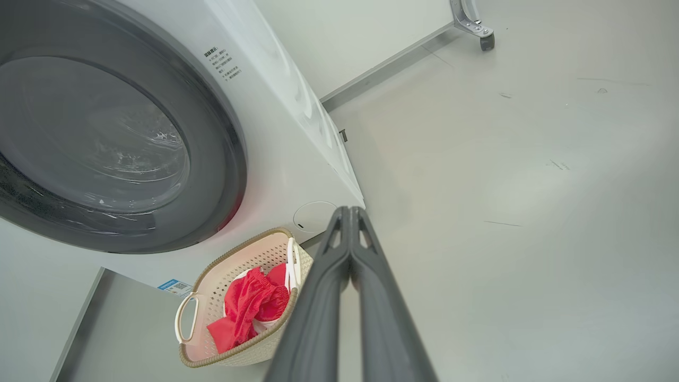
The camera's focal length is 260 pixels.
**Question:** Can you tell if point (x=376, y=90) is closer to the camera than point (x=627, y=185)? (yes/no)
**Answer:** no

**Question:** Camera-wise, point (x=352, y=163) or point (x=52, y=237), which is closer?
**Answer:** point (x=52, y=237)

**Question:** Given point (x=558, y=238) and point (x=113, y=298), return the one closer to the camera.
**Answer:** point (x=558, y=238)

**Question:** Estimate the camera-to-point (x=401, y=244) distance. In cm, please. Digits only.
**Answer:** 55.8

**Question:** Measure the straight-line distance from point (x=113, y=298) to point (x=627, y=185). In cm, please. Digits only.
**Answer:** 165.7

